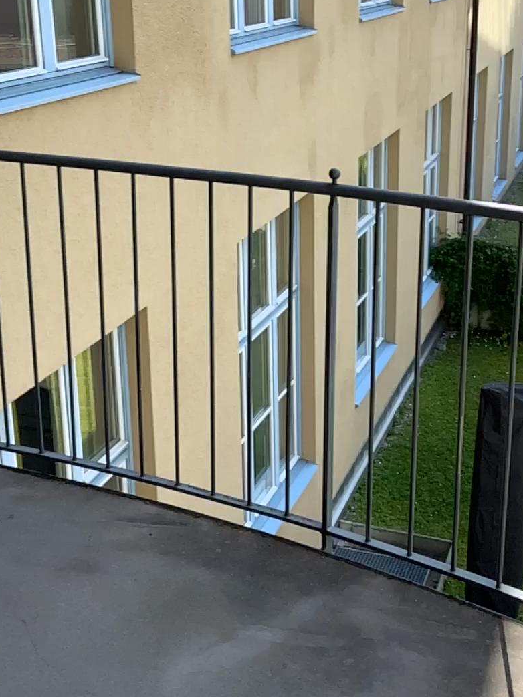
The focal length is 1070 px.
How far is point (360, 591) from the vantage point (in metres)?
2.76

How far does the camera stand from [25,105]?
4.64 meters

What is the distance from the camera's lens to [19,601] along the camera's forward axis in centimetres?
275

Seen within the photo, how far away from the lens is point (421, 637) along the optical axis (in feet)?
8.49

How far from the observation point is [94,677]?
2474 mm

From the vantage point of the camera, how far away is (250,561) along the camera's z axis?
2.91 meters

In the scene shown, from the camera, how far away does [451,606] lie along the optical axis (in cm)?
269
